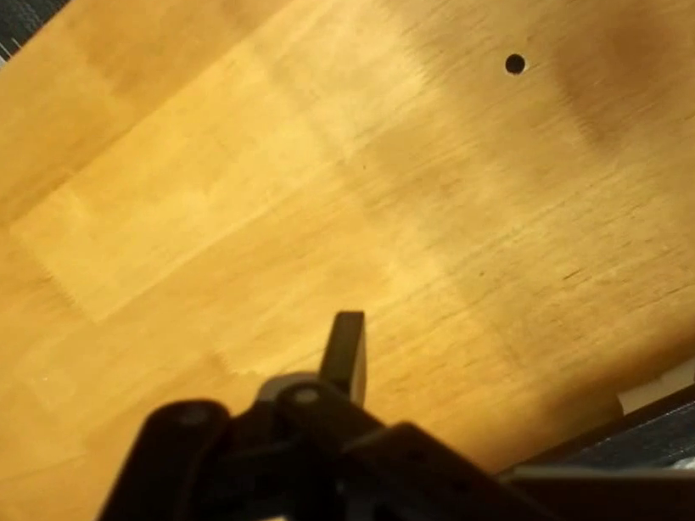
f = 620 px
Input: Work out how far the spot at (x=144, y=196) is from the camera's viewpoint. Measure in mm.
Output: 375 millimetres
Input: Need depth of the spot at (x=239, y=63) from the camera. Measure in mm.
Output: 331 millimetres
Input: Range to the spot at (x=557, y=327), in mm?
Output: 332 millimetres
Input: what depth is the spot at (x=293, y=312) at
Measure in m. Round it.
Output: 0.38 metres
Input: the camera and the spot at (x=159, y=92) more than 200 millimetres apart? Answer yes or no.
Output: yes
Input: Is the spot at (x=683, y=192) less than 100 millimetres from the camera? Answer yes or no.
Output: no
